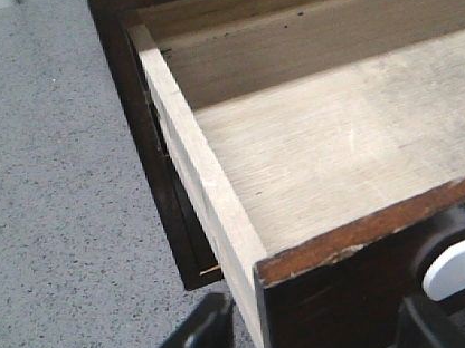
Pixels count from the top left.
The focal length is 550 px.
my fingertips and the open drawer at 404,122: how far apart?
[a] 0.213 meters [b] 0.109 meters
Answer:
a
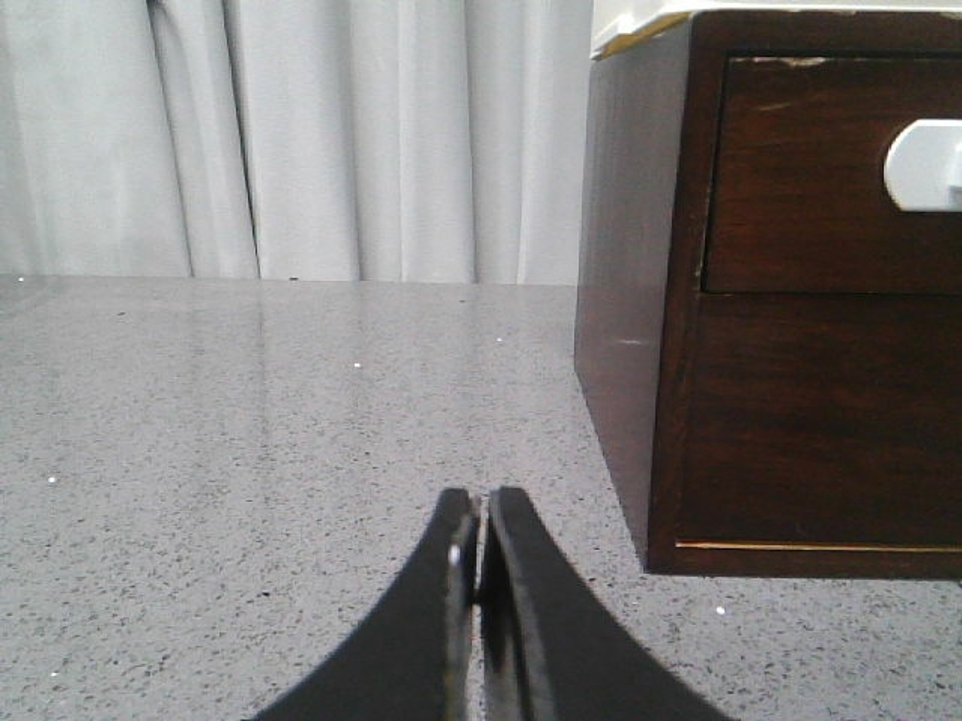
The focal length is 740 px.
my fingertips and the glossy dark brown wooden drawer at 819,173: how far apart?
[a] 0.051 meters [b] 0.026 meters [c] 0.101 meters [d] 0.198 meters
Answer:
d
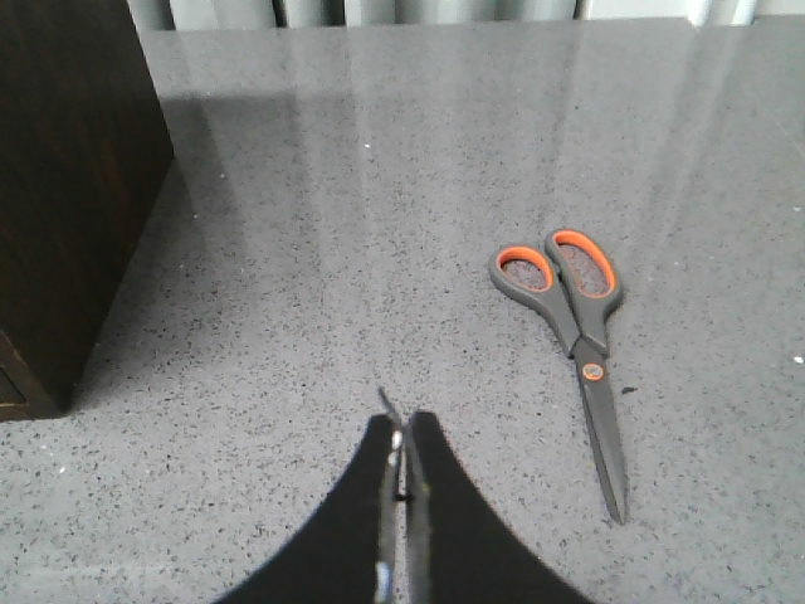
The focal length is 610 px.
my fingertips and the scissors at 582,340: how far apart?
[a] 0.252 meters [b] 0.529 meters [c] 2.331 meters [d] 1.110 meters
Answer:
a
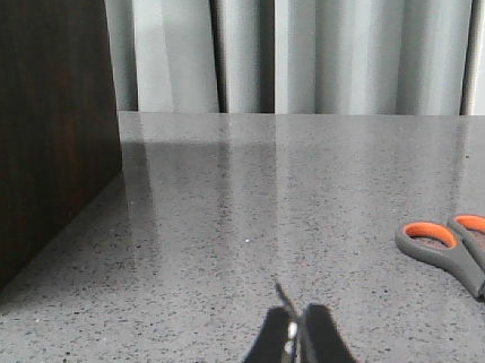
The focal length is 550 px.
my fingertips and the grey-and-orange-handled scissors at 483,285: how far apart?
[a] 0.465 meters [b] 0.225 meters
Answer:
b
